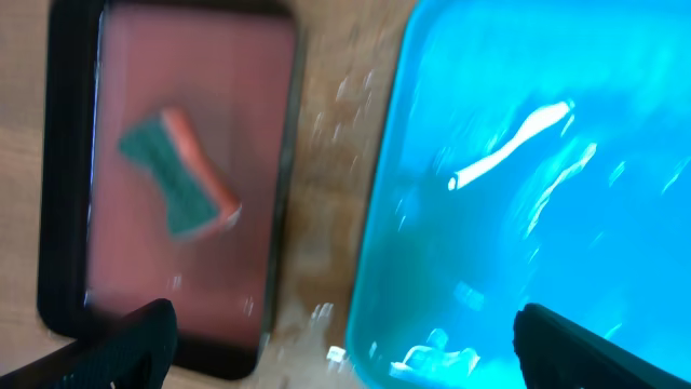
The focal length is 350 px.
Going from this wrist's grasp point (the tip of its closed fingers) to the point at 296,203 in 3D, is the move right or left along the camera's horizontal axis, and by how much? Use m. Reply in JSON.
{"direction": "left", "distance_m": 0.038}

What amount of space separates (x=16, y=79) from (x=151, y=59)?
0.459 feet

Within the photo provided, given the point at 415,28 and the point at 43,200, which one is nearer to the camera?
the point at 415,28

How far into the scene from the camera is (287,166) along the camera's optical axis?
266 millimetres

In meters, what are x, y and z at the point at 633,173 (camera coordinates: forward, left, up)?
(0.224, -0.185, 0.014)

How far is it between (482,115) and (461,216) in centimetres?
7.1

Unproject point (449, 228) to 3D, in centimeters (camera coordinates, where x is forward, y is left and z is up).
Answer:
(24.8, -7.3, -2.3)

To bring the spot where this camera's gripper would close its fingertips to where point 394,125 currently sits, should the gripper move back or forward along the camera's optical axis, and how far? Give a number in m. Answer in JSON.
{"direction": "forward", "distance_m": 0.149}

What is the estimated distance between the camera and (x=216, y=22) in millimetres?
263

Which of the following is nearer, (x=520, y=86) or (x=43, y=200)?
(x=520, y=86)

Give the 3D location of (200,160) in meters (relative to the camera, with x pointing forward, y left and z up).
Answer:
(0.269, 0.113, 0.027)

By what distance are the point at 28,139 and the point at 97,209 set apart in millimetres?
96

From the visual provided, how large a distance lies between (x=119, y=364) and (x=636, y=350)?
0.30m

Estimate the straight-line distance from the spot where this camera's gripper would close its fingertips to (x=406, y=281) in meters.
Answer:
0.17

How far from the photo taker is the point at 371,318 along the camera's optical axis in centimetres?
26.3

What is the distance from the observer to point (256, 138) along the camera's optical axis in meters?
0.27

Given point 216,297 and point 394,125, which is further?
point 216,297

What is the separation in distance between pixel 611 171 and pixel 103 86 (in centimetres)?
38.5

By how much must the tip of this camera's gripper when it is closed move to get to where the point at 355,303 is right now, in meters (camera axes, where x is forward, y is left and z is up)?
(0.163, -0.007, -0.045)

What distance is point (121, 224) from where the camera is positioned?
0.962ft

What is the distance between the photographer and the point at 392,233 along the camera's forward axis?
0.837 feet

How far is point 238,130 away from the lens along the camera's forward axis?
0.27 meters

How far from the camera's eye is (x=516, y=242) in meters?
0.24

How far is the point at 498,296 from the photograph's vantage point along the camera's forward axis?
247mm

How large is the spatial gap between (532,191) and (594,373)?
0.623ft
